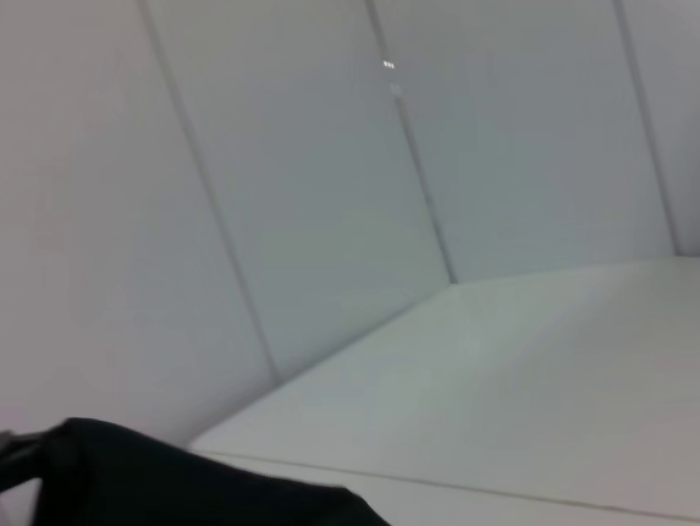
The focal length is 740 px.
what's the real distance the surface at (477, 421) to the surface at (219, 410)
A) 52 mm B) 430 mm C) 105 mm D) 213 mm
B
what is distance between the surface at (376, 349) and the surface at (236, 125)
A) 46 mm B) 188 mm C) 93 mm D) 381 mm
D
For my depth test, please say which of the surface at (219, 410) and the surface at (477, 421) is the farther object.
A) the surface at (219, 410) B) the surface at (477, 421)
A
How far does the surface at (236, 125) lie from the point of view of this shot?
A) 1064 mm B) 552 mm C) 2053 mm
A
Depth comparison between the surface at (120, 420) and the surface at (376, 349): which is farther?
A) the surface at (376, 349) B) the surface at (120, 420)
A
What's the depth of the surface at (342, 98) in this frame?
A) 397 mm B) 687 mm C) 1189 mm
C
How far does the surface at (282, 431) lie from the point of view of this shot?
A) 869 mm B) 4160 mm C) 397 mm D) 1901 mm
A
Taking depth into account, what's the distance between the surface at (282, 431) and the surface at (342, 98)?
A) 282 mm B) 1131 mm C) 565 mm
C
